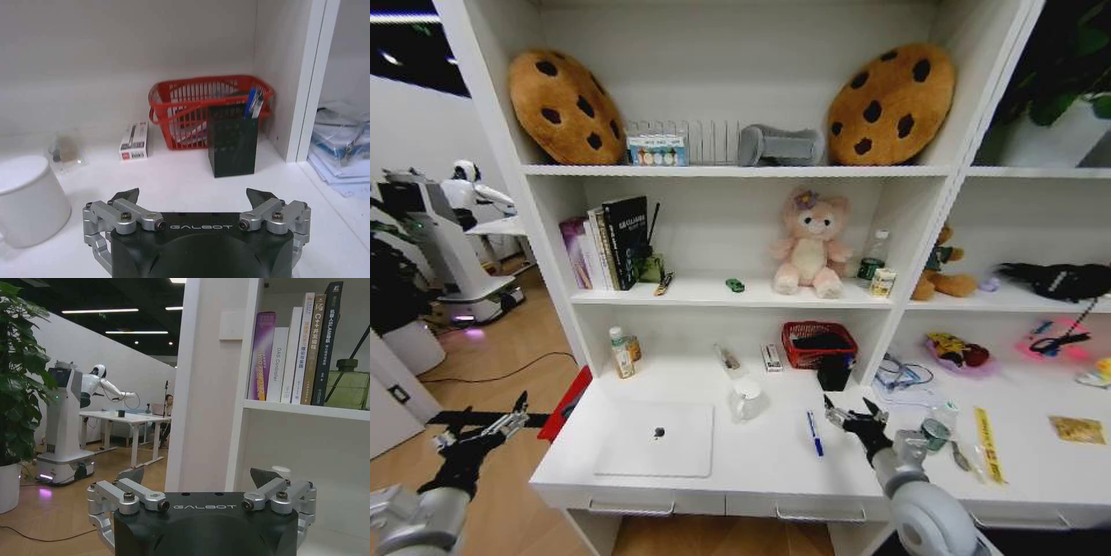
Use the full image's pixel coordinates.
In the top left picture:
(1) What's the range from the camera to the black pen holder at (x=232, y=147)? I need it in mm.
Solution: 374 millimeters
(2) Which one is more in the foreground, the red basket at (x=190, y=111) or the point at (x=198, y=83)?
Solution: The red basket at (x=190, y=111)
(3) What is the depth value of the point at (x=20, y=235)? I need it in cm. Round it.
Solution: 29 centimeters
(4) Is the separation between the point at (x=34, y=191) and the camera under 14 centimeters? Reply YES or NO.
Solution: NO
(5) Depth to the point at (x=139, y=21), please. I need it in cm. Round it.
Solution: 52 centimeters
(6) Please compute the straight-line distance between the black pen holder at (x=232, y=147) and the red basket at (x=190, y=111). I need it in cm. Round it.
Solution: 11 centimeters
